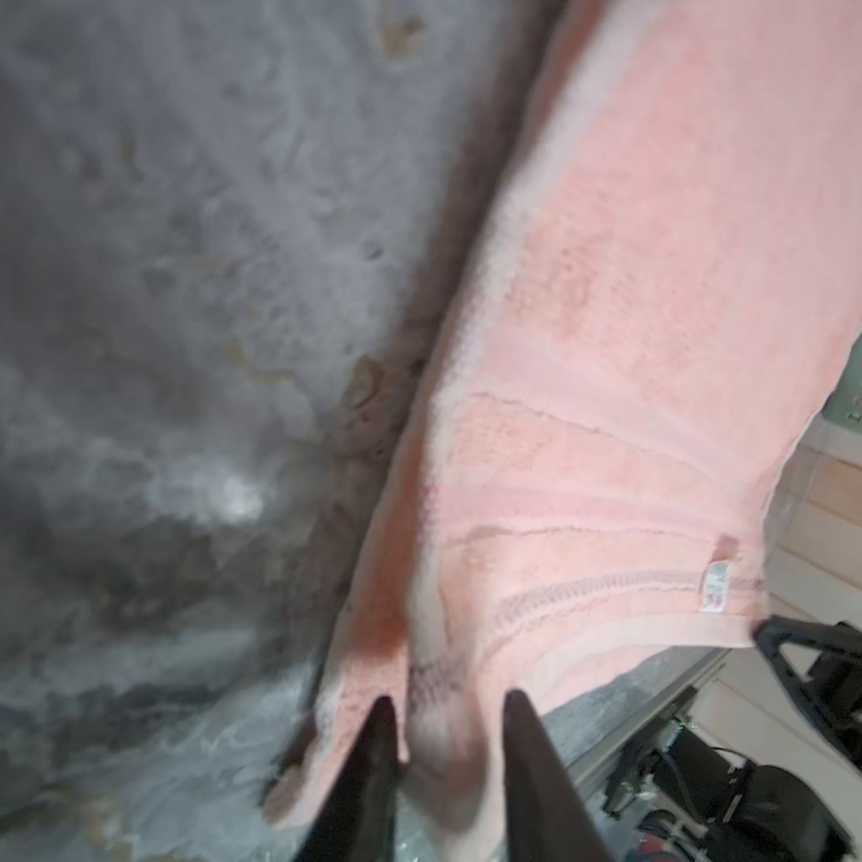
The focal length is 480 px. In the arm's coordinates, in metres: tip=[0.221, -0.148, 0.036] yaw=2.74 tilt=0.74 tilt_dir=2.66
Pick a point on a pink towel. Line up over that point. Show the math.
Pink towel: at (754, 148)
Where the gripper would land: (446, 722)
Error right in the image ≈ 0.097 m
Error up in the image ≈ 0.091 m
Image right, in the arm's axes = (cos(yaw), sin(yaw)) = (cos(2.74), sin(2.74)) = (-0.920, 0.391)
Image up, in the arm's axes = (-sin(yaw), cos(yaw)) = (-0.391, -0.920)
Move = error right × image right + error up × image up = 0.097 × (-0.920, 0.391) + 0.091 × (-0.391, -0.920) = (-0.125, -0.046) m
Target = tip + move = (0.221, -0.148) + (-0.125, -0.046) = (0.096, -0.194) m
Distance to move = √((-0.125)² + (-0.046)²) = 0.133 m
Lined up to begin with (within 0.02 m)? 0.133 ≥ 0.02, so no
